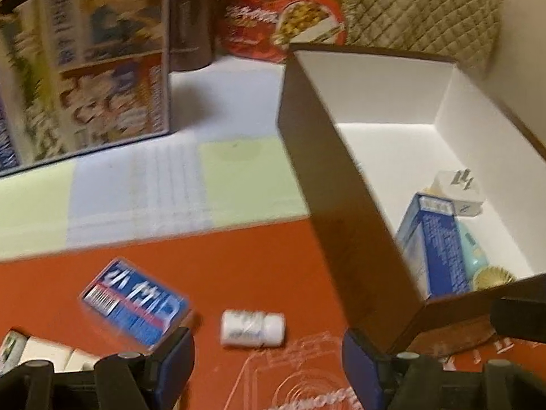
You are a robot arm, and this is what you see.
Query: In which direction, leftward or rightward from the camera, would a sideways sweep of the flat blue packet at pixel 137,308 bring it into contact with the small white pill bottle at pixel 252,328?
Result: Rightward
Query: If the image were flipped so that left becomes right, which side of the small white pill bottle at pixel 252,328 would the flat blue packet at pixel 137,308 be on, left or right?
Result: Right
